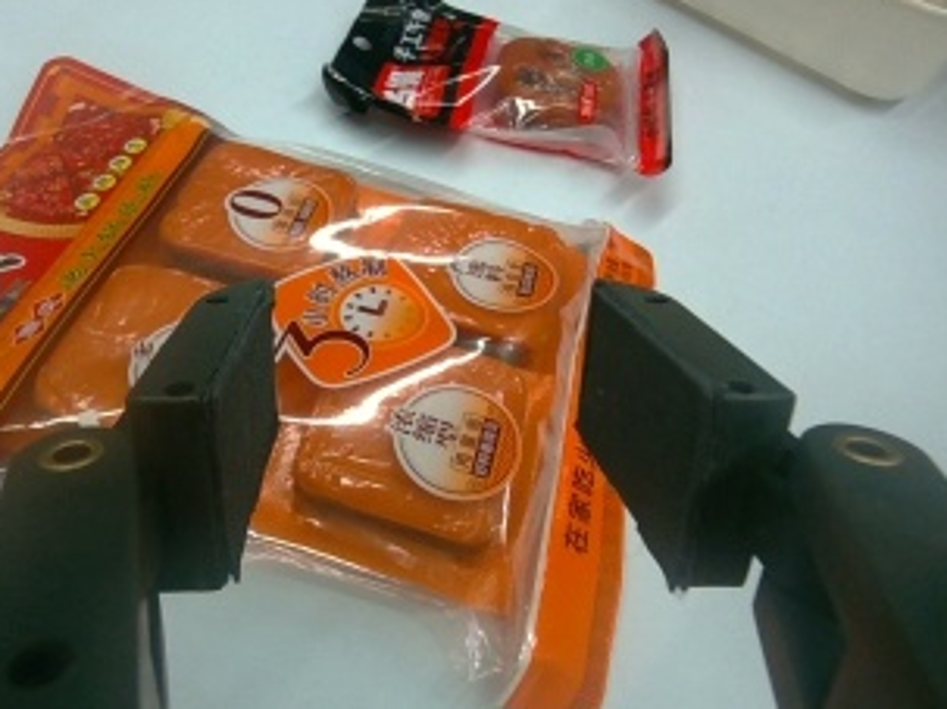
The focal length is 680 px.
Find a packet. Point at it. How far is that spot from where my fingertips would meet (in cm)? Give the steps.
Where the fingertips would meet: pixel (420, 330), depth ≈ 10.8 cm
Packet: pixel (432, 64), depth ≈ 31.8 cm
Ahead = object depth - fingertip depth = 31.8 - 10.8 = 21.0 cm
Right of the fingertips ≈ 1.5 cm
Down from the fingertips ≈ -13.4 cm
Total distance = √(ahead² + right² + down²) = √(21.0² + 1.5² + (-13.4)²) = 25.0 cm
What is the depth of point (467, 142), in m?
0.301
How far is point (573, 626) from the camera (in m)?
0.175
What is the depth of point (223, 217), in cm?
23.2
